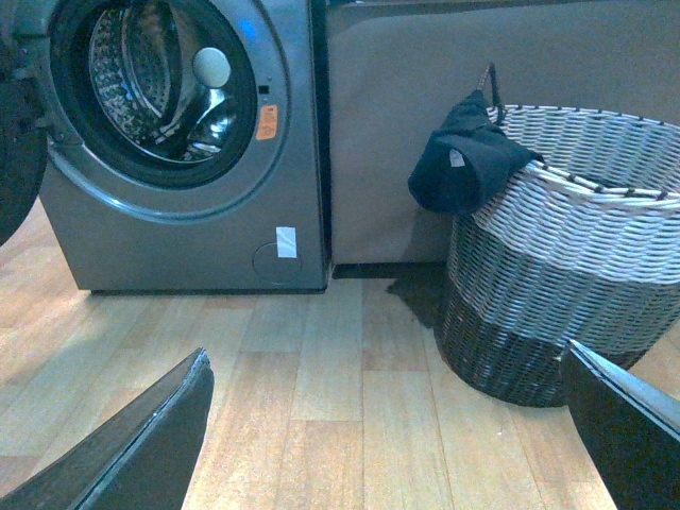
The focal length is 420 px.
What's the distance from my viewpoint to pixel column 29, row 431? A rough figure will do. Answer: Approximately 70 centimeters
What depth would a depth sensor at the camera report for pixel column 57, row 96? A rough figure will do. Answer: Approximately 77 centimeters
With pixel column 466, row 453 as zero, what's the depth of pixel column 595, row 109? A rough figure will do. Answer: Approximately 13 centimeters
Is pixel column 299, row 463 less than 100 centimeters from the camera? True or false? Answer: True
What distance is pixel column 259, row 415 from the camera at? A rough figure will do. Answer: Approximately 72 centimeters
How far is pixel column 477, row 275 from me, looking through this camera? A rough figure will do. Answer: Approximately 68 centimeters
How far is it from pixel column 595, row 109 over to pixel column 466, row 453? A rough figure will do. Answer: Approximately 66 centimeters
